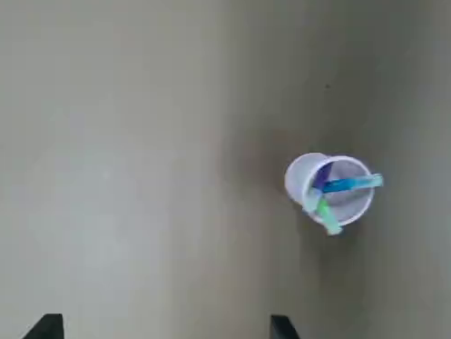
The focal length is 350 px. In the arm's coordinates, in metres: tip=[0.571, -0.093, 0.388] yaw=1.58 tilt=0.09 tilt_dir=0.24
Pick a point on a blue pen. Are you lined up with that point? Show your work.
Blue pen: pixel (342, 184)
Going straight down, the gripper lands at: (181, 184)
Error right in the image ~ 0.211 m
Error up in the image ~ 0.011 m
Image right, in the arm's axes = (cos(yaw), sin(yaw)) = (cos(1.58), sin(1.58)) = (-0.009, 1.000)
Image up, in the arm's axes = (-sin(yaw), cos(yaw)) = (-1.000, -0.009)
Move = error right * image right + error up * image up = 0.211 * (-0.009, 1.000) + 0.011 * (-1.000, -0.009) = (-0.013, 0.211) m
Target = tip + move = (0.571, -0.093) + (-0.013, 0.211) = (0.558, 0.118) m
Length of the move = sqrt((-0.013)**2 + 0.211**2) = 0.211 m
Lined up (within 0.02 m)? 0.211 >= 0.02, so no
